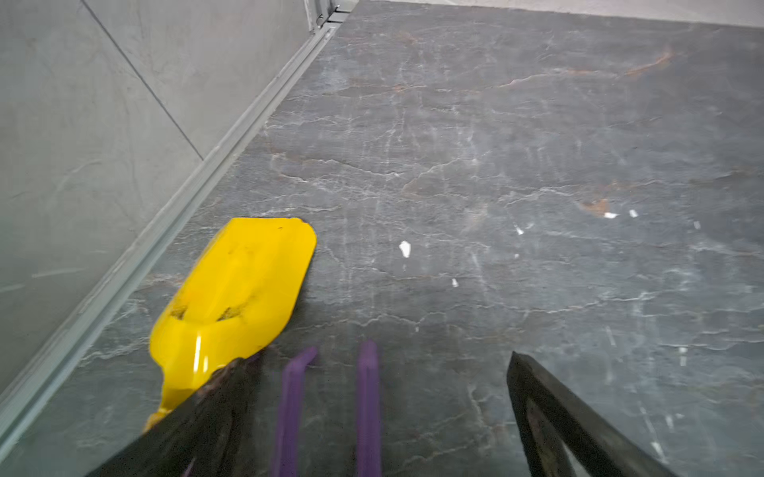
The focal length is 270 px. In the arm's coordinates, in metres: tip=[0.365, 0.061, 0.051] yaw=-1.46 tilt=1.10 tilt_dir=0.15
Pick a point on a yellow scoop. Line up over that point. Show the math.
Yellow scoop: at (231, 297)
Where the gripper would land: (384, 393)
Gap right in the image ≈ -0.069 m
Gap up in the image ≈ 0.034 m
Image right, in the arm's axes = (cos(yaw), sin(yaw)) = (cos(-1.46), sin(-1.46)) = (0.111, -0.994)
Image up, in the arm's axes = (-sin(yaw), cos(yaw)) = (0.994, 0.111)
Move = gap right × image right + gap up × image up = -0.069 × (0.111, -0.994) + 0.034 × (0.994, 0.111) = (0.026, 0.072) m
Goal = tip + move = (0.365, 0.061) + (0.026, 0.072) = (0.391, 0.133) m
Distance to move = √(0.026² + 0.072²) = 0.077 m
Lined up to begin with (within 0.02 m)? 0.077 ≥ 0.02, so no
